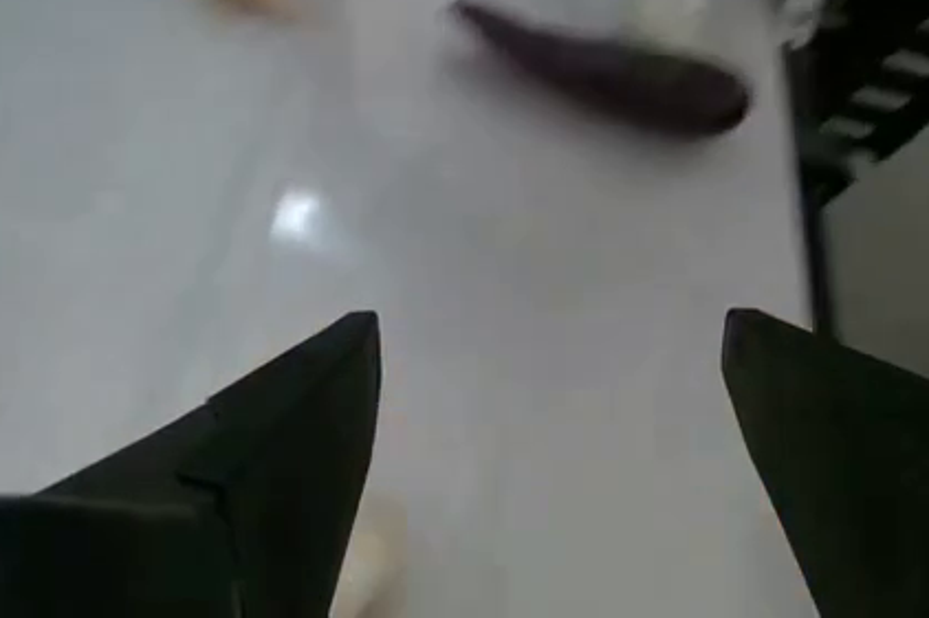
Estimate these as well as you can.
The sideways correction needed to align the end effector with the long eggplant at [610, 64] is 5.4 cm to the right.
As shown by the wrist cam, the gripper reaches the long eggplant at [610, 64] in aim by moving up.
The long eggplant at [610, 64] lies ahead of the gripper tips, along the gripper axis, by 27.6 cm.
